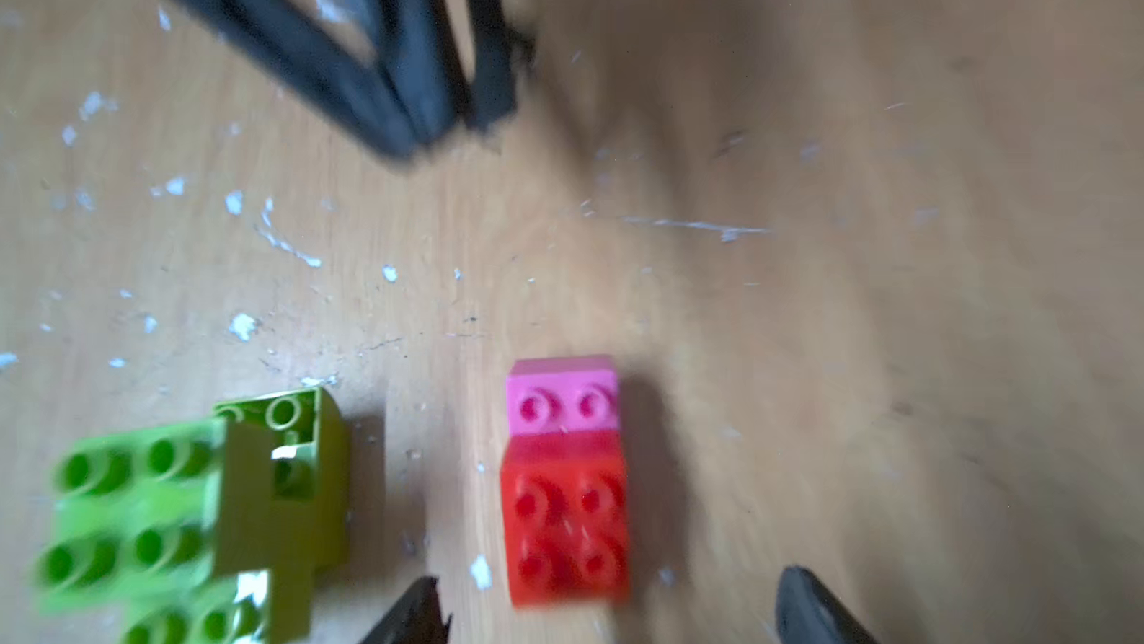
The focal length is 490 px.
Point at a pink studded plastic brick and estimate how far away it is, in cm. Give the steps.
Location: (561, 391)
Edge pixels: (508, 398), (618, 391)
Apparent size = √((618 - 508)² + (398 - 391)²) = 110 px
Actual size ≈ 3.2 cm
Distance from the camera = focal length · actual size / apparent size = 490 · 3.2 / 110 = 14.3 cm
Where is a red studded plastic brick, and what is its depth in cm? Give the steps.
Location: (561, 469)
Edge pixels: (504, 522), (625, 513)
Apparent size = √((625 - 504)² + (522 - 513)²) = 121 px
Actual size ≈ 3.1 cm
Distance from the camera = focal length · actual size / apparent size = 490 · 3.1 / 121 = 12.6 cm
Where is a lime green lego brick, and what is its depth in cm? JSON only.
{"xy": [210, 626], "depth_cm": 10.5}
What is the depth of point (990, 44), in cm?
22.4
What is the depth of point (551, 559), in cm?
12.3
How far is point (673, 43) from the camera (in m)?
0.218
